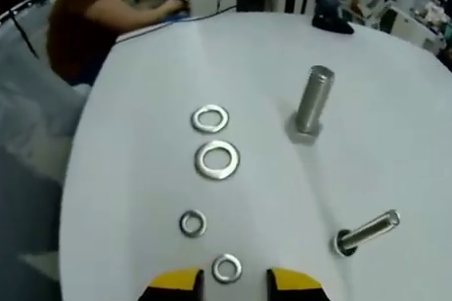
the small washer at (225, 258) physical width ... 1.9 cm
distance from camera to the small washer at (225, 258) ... 12.8 cm
